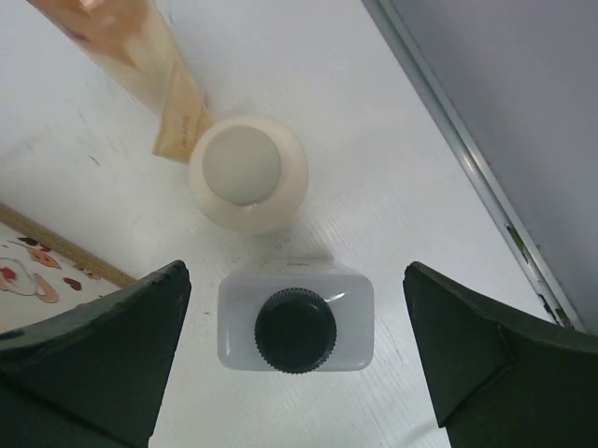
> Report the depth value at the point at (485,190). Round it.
It's roughly 38 cm from the lens.
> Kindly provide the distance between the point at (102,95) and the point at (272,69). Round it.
16 cm or so.
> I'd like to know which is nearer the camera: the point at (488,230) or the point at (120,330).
The point at (120,330), I think.
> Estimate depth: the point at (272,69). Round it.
34 cm or so.
